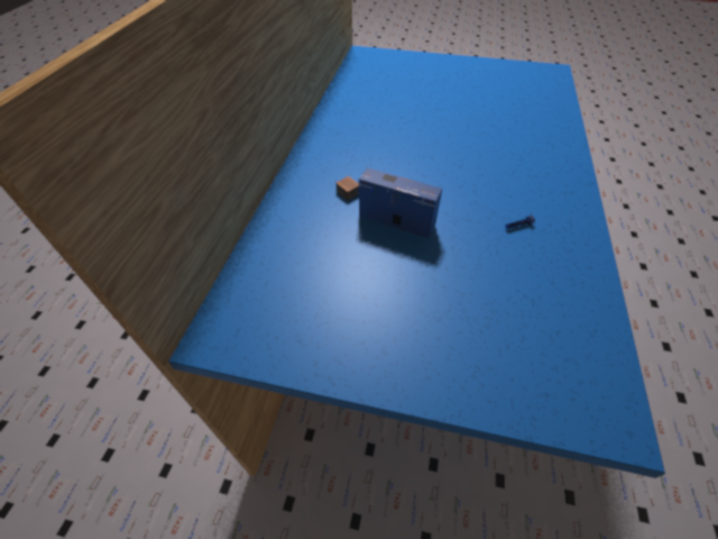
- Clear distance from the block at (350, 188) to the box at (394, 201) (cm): 4.2
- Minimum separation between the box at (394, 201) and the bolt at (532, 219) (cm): 15.1
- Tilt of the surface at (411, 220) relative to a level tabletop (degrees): 90
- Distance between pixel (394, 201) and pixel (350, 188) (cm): 14.9
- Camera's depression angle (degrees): 50
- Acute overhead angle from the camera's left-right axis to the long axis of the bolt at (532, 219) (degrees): 20
